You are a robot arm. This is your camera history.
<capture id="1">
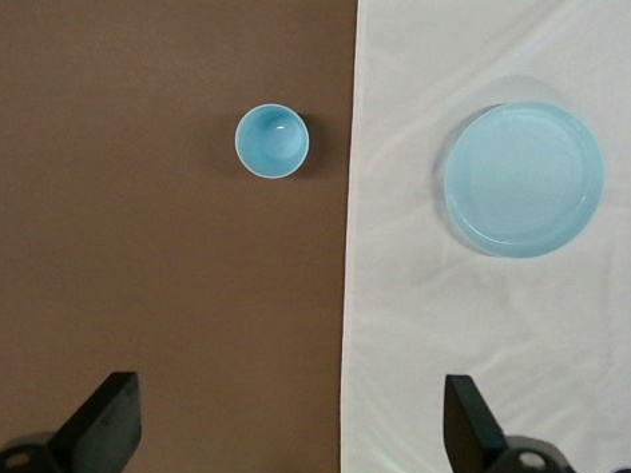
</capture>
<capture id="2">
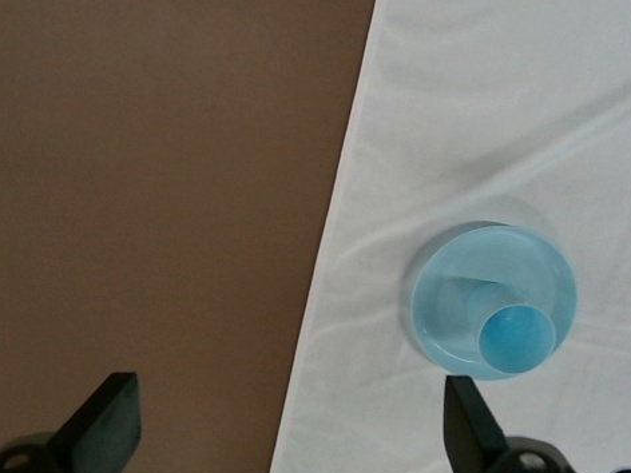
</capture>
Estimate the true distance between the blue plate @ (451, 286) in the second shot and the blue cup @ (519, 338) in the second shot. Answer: The blue plate @ (451, 286) in the second shot and the blue cup @ (519, 338) in the second shot sit about 8.9 centimetres from each other.
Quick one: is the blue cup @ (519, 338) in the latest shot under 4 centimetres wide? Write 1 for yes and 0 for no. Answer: 0
